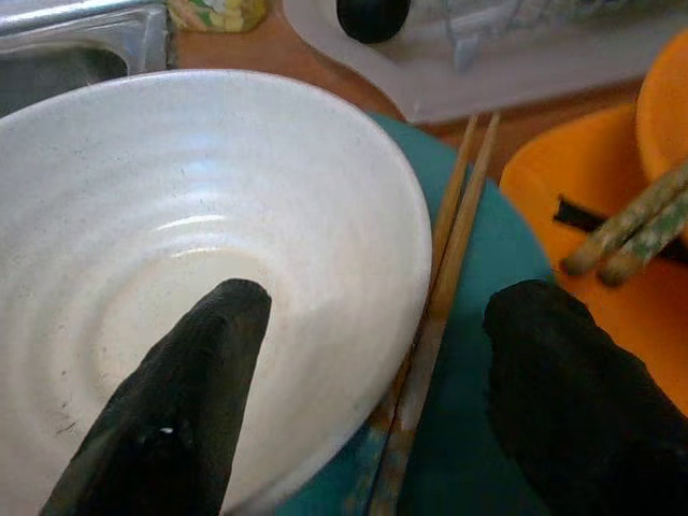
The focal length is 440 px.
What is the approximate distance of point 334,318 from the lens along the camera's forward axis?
138 mm

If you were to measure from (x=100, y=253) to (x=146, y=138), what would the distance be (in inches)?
1.87

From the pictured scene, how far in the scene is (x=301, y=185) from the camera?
16.1 cm

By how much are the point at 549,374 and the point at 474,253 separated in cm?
8.5

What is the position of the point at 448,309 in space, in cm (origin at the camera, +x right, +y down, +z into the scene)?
(3.3, 1.8, 13.7)

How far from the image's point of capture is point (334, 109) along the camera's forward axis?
0.147 meters

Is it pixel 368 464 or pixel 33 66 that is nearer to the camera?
pixel 368 464

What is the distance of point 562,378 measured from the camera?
69mm

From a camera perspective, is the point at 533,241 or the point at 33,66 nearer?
the point at 533,241

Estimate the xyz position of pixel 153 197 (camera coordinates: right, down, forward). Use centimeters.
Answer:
(-7.6, -2.2, 17.2)

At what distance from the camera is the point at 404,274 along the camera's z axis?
0.111m

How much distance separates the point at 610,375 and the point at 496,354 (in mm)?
25

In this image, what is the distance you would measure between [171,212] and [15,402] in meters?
0.081

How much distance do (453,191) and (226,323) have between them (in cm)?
12.0

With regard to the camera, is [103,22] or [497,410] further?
[103,22]

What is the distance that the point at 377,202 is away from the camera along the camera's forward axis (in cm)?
13.3

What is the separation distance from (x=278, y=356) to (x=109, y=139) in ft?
0.335

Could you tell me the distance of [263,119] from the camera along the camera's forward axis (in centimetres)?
16.2

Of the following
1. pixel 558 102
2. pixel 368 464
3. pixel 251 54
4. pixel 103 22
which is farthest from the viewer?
pixel 103 22

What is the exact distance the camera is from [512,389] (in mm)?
81

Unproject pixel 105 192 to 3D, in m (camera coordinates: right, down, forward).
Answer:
(-0.091, -0.023, 0.165)

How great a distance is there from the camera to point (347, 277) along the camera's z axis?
0.460 feet

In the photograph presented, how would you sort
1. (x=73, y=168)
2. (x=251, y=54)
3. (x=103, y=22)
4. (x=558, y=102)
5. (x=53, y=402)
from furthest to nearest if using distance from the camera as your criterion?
(x=103, y=22)
(x=251, y=54)
(x=558, y=102)
(x=73, y=168)
(x=53, y=402)
